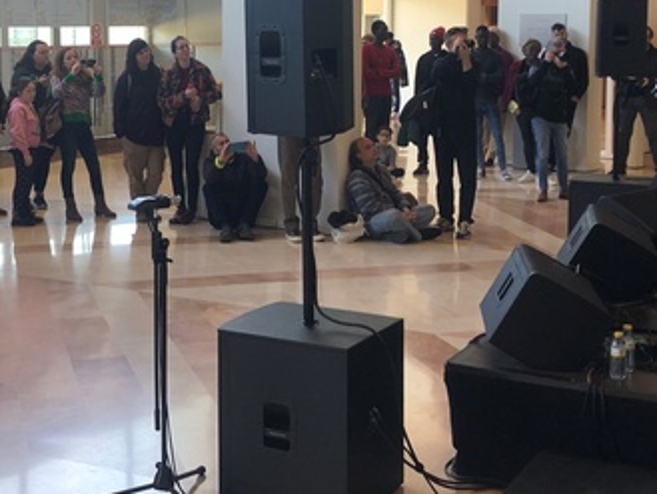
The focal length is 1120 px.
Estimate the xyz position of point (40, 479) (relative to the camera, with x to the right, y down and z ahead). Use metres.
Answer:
(-1.07, 0.85, 4.18)

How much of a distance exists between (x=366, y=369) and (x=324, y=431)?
246mm

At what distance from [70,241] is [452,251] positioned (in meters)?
2.82

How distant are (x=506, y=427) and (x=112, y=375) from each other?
2.00 metres

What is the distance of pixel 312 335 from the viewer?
3.84 metres

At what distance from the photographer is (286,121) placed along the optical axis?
13.1ft

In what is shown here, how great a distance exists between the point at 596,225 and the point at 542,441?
1.13 meters

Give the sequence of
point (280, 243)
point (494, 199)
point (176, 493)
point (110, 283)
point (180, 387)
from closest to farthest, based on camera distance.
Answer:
point (176, 493) < point (180, 387) < point (110, 283) < point (280, 243) < point (494, 199)

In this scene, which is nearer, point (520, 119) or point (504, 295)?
point (504, 295)

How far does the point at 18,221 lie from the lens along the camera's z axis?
29.1 feet

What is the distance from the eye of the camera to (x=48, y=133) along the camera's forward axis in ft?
29.1

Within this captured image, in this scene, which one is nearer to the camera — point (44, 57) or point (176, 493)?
point (176, 493)

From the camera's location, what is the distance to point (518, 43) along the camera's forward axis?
36.0ft

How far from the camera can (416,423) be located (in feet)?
15.8

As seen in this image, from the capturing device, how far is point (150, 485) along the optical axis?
13.4ft

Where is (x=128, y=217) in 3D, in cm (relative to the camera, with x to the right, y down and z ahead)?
(-168, -25, 933)

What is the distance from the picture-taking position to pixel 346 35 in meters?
4.05

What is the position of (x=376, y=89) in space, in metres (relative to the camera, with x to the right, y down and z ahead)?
(0.48, -1.59, 11.22)

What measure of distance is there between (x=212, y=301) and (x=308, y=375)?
2.88 metres

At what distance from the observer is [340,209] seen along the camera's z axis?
855 cm

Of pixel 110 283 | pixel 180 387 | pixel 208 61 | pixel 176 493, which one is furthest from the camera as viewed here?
pixel 208 61

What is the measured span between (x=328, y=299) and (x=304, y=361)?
284cm

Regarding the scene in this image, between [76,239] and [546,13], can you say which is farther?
[546,13]
